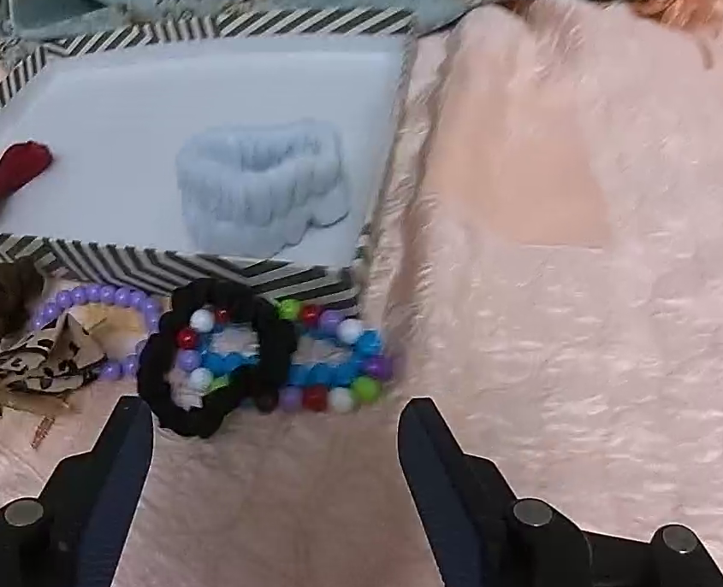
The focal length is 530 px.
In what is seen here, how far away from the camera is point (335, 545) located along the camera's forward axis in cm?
15.6

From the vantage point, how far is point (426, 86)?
1.026 feet

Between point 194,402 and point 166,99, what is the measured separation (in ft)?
0.787

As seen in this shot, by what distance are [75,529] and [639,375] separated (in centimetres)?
19.7

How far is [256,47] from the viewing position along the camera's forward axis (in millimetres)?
353

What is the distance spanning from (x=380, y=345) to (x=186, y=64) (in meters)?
0.293

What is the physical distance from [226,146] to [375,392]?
0.413 ft

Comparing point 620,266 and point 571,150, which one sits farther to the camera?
point 571,150

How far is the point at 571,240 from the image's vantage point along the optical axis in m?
0.231

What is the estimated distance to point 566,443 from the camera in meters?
0.175

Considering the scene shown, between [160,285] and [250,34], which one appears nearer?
[160,285]

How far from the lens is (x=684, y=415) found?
0.174 meters

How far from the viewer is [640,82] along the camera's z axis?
0.970 ft

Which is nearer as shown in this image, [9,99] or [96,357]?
[96,357]

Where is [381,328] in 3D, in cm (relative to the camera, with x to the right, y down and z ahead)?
(0.8, 1.4, 20.5)

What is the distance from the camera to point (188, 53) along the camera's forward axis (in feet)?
1.193

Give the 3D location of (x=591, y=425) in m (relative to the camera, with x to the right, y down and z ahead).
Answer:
(0.086, 0.048, 0.178)

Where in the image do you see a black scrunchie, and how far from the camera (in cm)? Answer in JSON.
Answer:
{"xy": [214, 366], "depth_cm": 19.8}

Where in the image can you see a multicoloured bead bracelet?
(329, 371)
